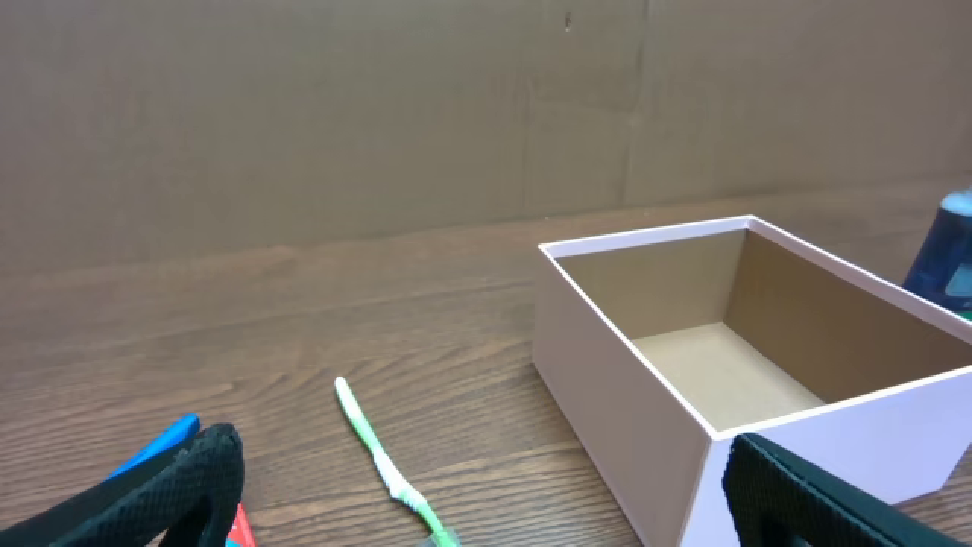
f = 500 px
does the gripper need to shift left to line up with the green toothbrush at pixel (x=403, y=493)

Yes.

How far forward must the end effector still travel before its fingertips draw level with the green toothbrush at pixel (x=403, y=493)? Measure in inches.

4.9

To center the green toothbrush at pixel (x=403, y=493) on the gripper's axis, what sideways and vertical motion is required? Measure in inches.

1.9 left and 6.3 down

